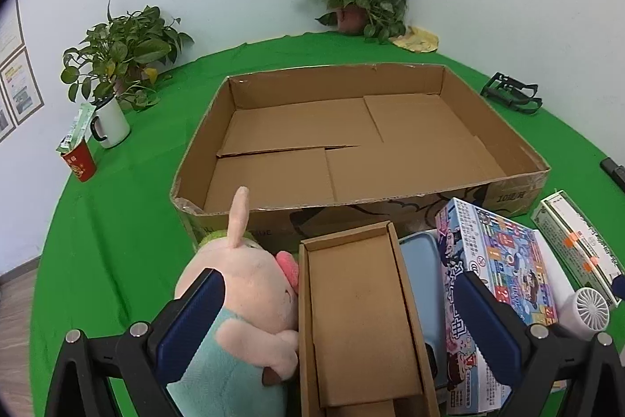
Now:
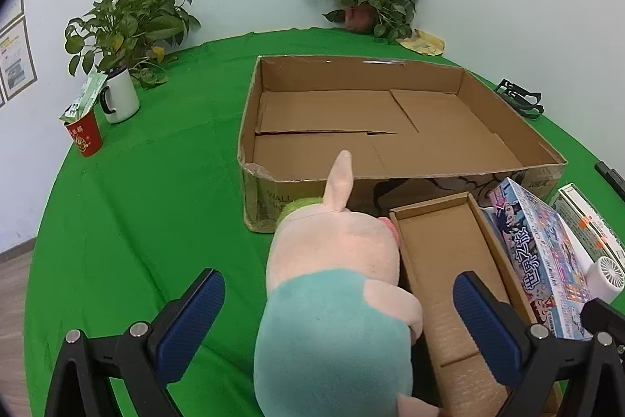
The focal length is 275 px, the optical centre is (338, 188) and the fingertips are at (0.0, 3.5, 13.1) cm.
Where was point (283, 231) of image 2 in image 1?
[188, 264]
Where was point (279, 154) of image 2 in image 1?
[233, 178]
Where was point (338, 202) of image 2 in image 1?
[231, 239]
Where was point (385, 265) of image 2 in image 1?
[254, 304]
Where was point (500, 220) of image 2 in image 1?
[441, 249]
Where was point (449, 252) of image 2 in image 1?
[353, 290]
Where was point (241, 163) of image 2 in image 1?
[172, 198]
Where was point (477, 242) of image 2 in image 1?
[389, 280]
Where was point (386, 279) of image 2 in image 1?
[253, 317]
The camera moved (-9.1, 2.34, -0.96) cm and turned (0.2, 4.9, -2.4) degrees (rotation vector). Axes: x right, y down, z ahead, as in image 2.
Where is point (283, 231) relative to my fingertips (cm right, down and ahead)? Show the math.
Same point in image 1: (188, 264)
Lens distortion: too large to triangulate
Estimated depth ≈ 17.0 cm
Right of the camera = (x - centre x) * depth / focal length = (283 - 338) * 17.0 / 275 = -3.4 cm
Down from the camera = (y - centre y) * depth / focal length = (231 - 188) * 17.0 / 275 = 2.7 cm
From the fingertips = (right, down, depth) - fingertips = (-3.4, 2.7, 17.0) - (0.0, 3.5, 13.1) = (-3.4, -0.8, 3.9) cm
Is that point where the fingertips would close? no
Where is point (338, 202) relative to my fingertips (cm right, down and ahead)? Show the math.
Same point in image 1: (231, 239)
Lens distortion: small
Corrected for the turn = (231, 239) rotated by (-0.2, -4.9, 2.4) degrees = (201, 237)
Disparity in x = 201 - 338 = -137 px
Pixels from centre = 201 - 338 = -137 px
Depth = (focal length * move right - pixels from centre * move ahead) / disparity = (275 * (-9.1) - (-137) * (-0.96)) / (-137) = (-2502.5 - 131.52) / (-137) = -2634.02 / (-137) = 19.2 cm
Right of the camera = (x - centre x) * depth / focal length = (338 - 338) * 19.2 / 275 = 0.0 cm
Down from the camera = (y - centre y) * depth / focal length = (202 - 188) * 19.2 / 275 = 1.0 cm
From the fingertips = (right, down, depth) - fingertips = (0.0, 1.0, 19.2) - (0.0, 3.5, 13.1) = (0.0, -2.5, 6.1) cm
Is that point where the fingertips would close? no
